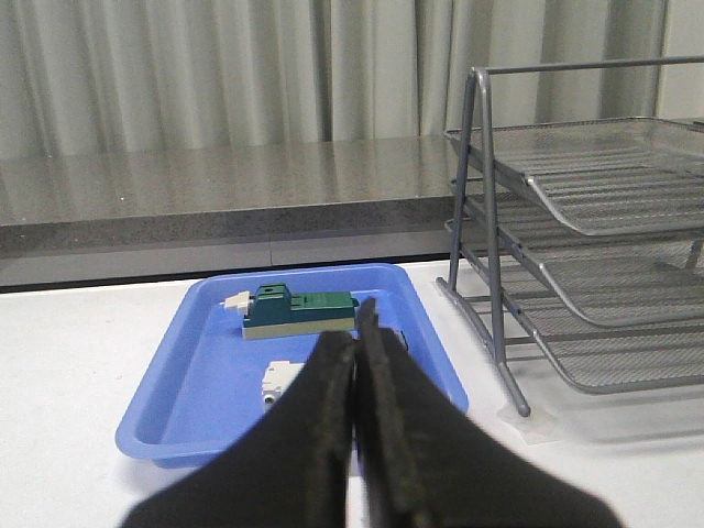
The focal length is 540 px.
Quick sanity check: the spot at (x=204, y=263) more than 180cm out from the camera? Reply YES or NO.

NO

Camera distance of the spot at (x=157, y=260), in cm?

It's about 74.8cm away.

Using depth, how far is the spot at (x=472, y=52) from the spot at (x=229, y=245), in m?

Around 0.854m, point to point.

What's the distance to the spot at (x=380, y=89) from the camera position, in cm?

130.7cm, roughly.

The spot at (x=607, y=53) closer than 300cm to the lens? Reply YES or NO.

YES

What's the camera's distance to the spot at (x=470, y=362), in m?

Its depth is about 0.518m.

